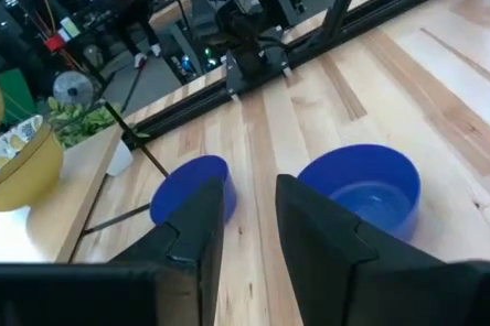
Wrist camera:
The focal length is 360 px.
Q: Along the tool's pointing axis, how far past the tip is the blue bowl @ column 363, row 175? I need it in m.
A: ~0.231 m
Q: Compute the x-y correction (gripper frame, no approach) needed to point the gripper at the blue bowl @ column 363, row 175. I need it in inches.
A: 5.3 in to the right, 4.4 in down
